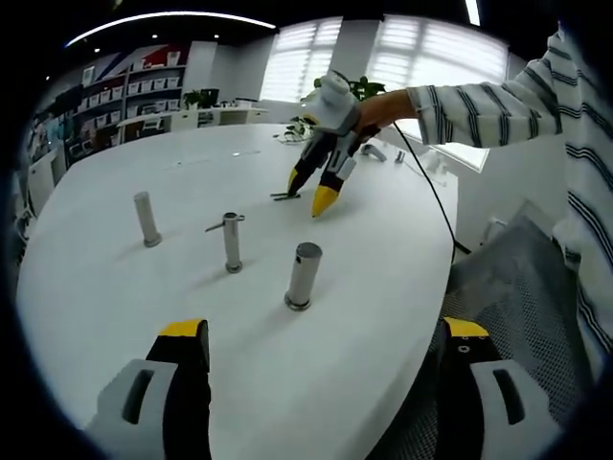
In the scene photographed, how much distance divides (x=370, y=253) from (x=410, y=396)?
18.8cm

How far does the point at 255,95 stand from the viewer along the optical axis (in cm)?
339.9

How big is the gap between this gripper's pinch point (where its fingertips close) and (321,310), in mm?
68

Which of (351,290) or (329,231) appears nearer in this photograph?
(351,290)

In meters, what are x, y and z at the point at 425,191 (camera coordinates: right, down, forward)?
(0.372, -0.150, 0.633)

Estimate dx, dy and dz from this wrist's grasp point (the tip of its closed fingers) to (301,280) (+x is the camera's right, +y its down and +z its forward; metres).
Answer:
(-0.018, -0.022, 0.040)

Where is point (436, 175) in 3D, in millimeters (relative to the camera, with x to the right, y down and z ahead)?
(679, -337, 1008)

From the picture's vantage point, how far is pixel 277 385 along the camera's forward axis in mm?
115

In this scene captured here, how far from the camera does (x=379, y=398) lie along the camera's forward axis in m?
0.117

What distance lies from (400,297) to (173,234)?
0.290 metres

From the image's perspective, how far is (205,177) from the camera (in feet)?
1.157

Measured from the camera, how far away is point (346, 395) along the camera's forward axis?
0.117 m

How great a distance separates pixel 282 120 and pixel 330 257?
3620 mm

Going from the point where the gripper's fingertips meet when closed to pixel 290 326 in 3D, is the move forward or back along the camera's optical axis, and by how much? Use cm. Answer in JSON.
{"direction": "forward", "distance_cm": 4.5}

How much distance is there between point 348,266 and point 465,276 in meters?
0.203

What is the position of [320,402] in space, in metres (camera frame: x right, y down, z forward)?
(0.000, 0.123, 0.109)

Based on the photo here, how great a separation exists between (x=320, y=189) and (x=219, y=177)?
22.4 cm

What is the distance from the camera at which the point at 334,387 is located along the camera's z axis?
122mm

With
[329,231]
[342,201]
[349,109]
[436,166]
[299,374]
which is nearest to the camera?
[299,374]

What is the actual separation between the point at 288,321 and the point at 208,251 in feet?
0.399

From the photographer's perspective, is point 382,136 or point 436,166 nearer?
point 436,166

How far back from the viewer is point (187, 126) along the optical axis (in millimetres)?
2025

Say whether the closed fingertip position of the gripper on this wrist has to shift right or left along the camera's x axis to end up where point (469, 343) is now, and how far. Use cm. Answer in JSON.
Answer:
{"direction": "right", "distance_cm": 7.0}

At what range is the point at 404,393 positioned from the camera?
0.120m

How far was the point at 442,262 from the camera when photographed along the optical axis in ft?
0.957

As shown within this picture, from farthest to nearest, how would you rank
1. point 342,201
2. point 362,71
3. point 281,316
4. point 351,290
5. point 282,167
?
1. point 362,71
2. point 282,167
3. point 342,201
4. point 351,290
5. point 281,316

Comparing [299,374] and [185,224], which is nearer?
[299,374]
